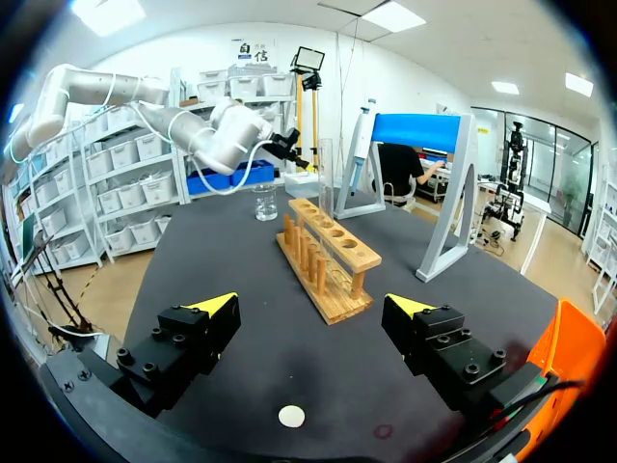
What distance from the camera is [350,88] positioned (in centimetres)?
237.3

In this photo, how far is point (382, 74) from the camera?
8.016 ft

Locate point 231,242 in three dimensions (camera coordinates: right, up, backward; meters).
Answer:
(-0.180, -0.038, -0.428)

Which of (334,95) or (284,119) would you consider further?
(334,95)

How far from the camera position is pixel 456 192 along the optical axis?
24.1 cm

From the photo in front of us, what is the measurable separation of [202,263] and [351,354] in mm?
309

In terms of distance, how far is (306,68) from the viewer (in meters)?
1.47

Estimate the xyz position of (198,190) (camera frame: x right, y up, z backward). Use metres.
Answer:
(-1.051, 0.320, -1.641)

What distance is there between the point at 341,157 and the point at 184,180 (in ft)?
6.69

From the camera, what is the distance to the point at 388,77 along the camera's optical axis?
8.219 ft

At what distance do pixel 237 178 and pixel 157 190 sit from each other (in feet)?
2.59

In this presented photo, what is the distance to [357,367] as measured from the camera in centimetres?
17.4

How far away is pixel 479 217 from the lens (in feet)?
5.27

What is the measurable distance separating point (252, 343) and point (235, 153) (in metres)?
0.41

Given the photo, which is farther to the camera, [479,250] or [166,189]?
[166,189]

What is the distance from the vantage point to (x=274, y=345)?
204mm

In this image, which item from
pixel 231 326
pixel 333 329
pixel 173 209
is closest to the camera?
pixel 231 326

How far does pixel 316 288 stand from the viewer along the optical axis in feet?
0.91

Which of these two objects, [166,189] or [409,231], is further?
[166,189]

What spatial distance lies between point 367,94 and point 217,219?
2968 mm

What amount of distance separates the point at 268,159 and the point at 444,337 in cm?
254.7

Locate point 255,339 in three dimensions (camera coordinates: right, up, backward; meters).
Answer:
(-0.068, -0.137, -0.212)

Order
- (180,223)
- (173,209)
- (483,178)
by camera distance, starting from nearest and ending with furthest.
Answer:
(180,223) < (483,178) < (173,209)
